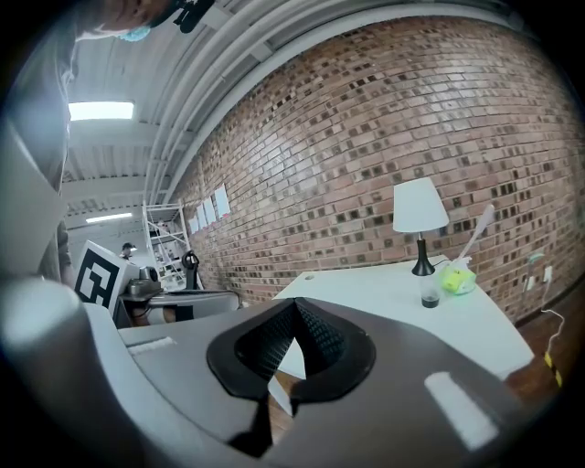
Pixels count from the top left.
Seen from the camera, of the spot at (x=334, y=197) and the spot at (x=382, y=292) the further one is the spot at (x=334, y=197).
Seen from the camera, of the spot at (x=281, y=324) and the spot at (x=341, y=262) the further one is the spot at (x=341, y=262).
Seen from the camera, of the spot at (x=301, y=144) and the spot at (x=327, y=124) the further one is the spot at (x=301, y=144).
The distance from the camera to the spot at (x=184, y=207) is 1868 millimetres.
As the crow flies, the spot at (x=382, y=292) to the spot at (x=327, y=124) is 857 millimetres.
